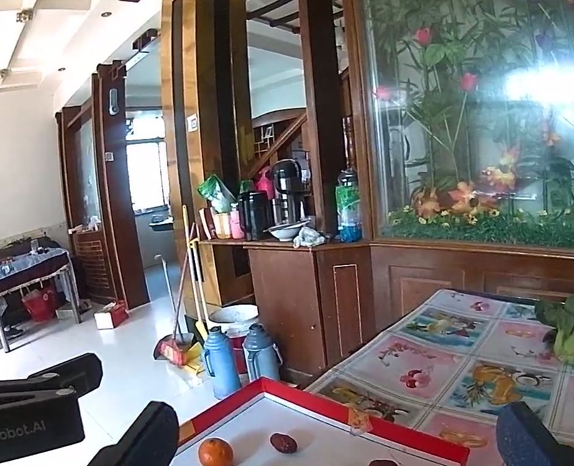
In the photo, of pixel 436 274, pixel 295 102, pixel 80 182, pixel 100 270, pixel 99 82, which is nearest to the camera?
pixel 436 274

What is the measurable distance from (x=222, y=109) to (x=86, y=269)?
281.3 cm

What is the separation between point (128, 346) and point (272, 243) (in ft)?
5.216

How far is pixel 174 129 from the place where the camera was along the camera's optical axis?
89.96 inches

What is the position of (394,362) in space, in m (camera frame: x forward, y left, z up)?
(0.499, -0.149, -0.181)

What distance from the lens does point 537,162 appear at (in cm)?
116.1

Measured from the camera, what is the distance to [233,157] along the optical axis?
2281 mm

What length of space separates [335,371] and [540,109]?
4.067 feet

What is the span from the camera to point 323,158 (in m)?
1.713

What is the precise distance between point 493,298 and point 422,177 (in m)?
0.876

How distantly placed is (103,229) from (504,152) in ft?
11.540

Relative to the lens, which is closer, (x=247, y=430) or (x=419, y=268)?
(x=247, y=430)

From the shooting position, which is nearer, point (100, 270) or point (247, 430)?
point (247, 430)

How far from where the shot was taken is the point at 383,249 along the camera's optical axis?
1562mm

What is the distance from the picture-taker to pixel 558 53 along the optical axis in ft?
3.355

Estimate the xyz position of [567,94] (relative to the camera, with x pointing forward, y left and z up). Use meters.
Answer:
(1.040, -0.966, 0.550)

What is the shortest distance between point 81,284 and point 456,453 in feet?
14.640

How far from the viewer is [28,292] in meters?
3.380

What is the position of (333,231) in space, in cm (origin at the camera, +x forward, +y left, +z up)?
(169.6, -20.4, 0.6)

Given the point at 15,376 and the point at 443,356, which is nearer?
the point at 443,356

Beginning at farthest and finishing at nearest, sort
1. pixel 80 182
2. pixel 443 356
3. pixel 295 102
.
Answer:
pixel 295 102, pixel 80 182, pixel 443 356

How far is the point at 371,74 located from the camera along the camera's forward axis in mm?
1540

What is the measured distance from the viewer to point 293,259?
1668 mm
